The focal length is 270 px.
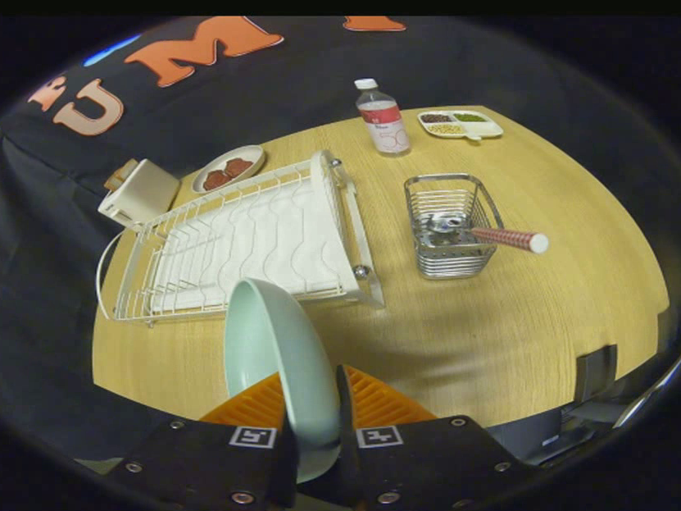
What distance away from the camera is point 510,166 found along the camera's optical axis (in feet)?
1.189

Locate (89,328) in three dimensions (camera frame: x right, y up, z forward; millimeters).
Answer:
(-1009, -314, 688)

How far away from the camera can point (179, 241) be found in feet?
1.565

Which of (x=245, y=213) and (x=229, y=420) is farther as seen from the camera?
(x=245, y=213)

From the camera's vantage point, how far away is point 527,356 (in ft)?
0.746

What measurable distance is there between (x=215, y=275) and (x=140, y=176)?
1.283ft

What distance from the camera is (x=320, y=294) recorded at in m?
0.330

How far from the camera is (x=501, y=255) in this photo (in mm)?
302

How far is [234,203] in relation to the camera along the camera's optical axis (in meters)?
0.477

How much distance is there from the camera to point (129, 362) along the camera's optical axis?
37.4 cm

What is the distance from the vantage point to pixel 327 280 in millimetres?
339

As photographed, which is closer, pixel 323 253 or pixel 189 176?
pixel 323 253

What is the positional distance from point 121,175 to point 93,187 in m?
0.419

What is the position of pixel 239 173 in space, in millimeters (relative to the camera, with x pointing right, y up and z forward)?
(-208, 204, 519)

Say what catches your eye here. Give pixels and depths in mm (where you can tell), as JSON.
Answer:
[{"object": "wooden table", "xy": [476, 333], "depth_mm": 265}, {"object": "wire basket", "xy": [450, 225]}, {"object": "pale green plate", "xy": [279, 358]}, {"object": "spoon", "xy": [505, 239]}, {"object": "white dish rack", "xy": [247, 243], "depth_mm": 412}]

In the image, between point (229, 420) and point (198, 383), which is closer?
point (229, 420)

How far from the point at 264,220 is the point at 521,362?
432mm

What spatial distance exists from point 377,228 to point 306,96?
455mm
